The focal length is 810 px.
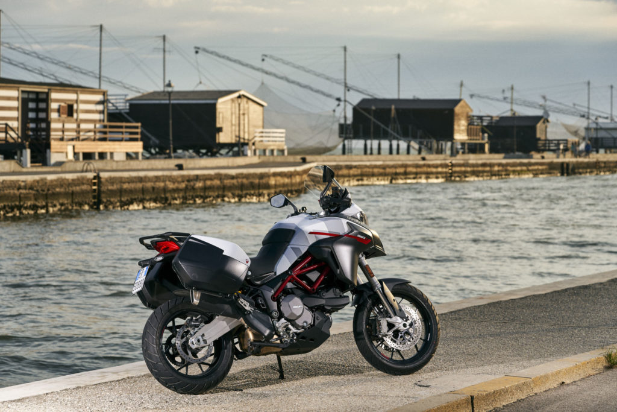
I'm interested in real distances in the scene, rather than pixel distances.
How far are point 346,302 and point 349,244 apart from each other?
1.44 ft

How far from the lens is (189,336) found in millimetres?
5508

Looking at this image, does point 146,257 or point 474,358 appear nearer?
point 474,358

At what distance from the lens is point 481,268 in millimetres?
18938

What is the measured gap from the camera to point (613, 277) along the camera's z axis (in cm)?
1138

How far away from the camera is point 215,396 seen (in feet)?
18.5

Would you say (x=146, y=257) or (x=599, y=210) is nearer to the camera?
(x=146, y=257)

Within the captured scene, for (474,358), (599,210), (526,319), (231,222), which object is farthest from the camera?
(599,210)

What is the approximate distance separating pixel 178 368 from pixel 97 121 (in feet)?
147

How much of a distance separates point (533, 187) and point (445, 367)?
194ft

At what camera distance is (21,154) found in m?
44.1

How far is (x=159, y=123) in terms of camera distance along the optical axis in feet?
194

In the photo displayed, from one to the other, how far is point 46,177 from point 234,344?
29809 millimetres

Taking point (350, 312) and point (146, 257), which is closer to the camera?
point (350, 312)

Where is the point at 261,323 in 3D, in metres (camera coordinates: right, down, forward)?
(-0.33, 0.82, 5.71)

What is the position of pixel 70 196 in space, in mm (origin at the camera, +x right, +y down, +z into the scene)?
(-10191, -413, 34750)

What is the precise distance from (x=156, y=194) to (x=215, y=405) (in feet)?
113

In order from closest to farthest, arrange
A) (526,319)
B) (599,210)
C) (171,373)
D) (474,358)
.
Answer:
1. (171,373)
2. (474,358)
3. (526,319)
4. (599,210)

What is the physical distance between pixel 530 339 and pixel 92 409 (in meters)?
4.07

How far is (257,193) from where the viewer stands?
4481 centimetres

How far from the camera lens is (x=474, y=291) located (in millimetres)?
15727

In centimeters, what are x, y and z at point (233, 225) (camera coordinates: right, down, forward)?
(-289, 77, 3119)

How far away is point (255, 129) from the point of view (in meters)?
63.2
